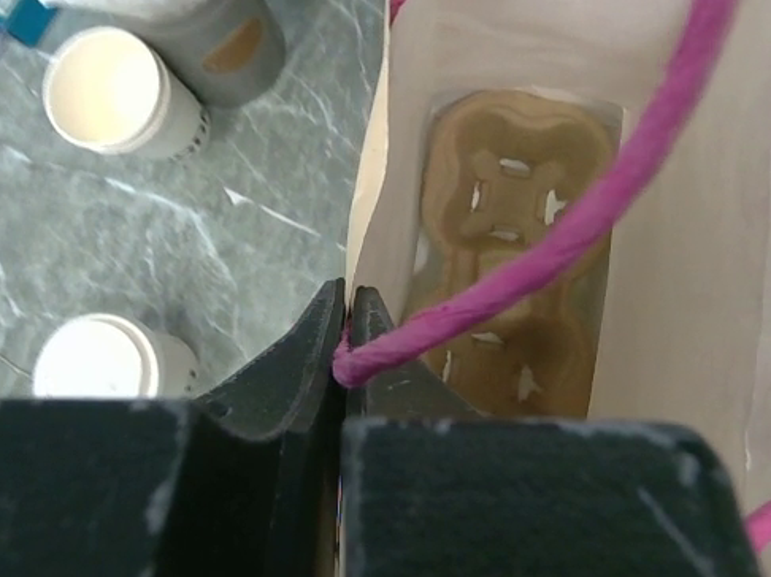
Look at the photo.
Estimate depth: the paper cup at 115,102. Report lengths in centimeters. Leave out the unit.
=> 44.3
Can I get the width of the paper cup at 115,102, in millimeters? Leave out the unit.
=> 111
